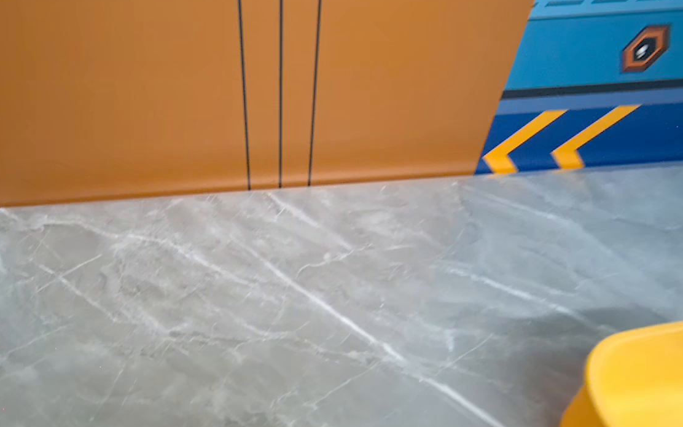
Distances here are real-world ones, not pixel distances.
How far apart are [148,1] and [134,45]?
39 mm

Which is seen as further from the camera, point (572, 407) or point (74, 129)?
point (74, 129)

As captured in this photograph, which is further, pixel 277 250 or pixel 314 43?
pixel 314 43

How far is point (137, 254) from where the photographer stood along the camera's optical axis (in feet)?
1.20

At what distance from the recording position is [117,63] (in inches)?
15.17

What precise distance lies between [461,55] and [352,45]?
0.377 feet

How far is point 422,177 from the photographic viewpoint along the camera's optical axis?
544 millimetres

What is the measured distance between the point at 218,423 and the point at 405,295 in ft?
0.61

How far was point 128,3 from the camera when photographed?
36.4cm

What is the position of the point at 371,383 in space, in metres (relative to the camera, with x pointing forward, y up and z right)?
(0.296, -0.115, 0.020)

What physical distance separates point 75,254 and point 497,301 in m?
0.38

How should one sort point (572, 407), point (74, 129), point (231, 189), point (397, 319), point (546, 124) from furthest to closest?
point (546, 124) > point (231, 189) > point (74, 129) > point (397, 319) > point (572, 407)

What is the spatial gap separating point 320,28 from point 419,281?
0.24 metres

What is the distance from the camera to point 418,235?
429mm

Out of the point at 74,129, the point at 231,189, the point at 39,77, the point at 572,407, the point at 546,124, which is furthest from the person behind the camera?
the point at 546,124

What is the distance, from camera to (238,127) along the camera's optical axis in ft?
1.47

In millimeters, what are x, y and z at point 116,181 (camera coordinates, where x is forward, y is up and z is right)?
(445, 35, -261)

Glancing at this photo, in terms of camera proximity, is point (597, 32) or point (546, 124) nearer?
point (597, 32)

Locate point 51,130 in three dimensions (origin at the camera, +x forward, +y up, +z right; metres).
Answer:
(0.398, 0.083, -0.306)

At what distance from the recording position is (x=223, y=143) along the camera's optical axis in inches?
17.86

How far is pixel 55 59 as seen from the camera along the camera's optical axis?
36.8cm

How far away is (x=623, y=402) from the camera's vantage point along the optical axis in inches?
12.28

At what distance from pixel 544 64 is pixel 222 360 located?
0.43m
